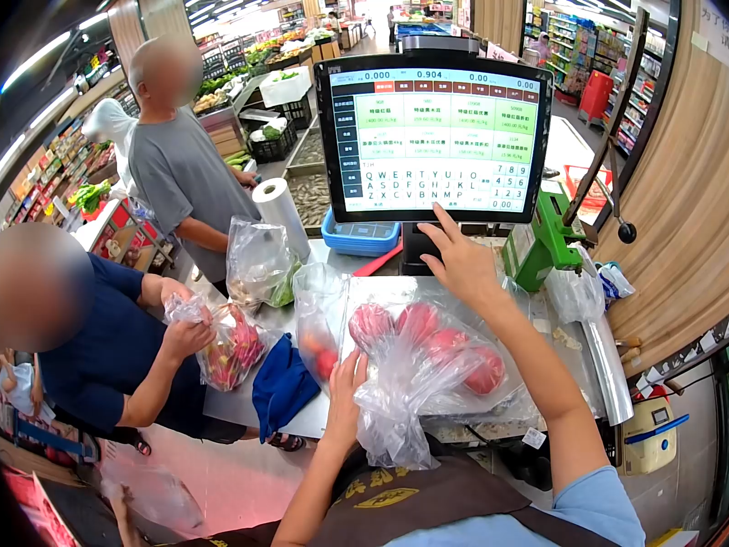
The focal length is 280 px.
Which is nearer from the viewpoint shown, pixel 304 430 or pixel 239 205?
pixel 304 430

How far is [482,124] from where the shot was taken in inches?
13.36

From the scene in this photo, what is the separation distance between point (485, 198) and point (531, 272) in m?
0.319

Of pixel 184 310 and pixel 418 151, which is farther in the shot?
pixel 184 310

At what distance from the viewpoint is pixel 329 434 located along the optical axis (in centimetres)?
37.8

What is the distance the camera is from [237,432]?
84.9 centimetres

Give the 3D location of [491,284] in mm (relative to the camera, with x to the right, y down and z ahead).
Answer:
(169, 15, 346)

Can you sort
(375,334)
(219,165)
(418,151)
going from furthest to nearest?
(219,165), (375,334), (418,151)

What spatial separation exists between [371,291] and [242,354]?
357 millimetres

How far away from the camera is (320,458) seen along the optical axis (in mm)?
351

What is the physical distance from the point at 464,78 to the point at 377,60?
12.1 centimetres

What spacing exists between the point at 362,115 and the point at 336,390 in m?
0.418

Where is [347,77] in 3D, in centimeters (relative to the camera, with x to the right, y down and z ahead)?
(-3.0, -27.3, 32.1)

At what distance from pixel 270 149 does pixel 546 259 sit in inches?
107.39

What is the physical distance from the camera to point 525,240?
0.574 metres

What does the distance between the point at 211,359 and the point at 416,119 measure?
67.3 centimetres

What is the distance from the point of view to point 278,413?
0.571 meters

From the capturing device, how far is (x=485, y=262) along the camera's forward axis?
350 mm

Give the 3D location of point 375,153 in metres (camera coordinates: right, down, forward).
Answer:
(0.014, -0.181, 0.394)

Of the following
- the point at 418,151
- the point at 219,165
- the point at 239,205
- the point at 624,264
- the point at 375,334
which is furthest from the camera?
the point at 239,205

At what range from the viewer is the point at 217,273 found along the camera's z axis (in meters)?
0.972

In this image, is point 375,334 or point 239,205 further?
point 239,205

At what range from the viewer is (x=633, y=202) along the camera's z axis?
0.448m
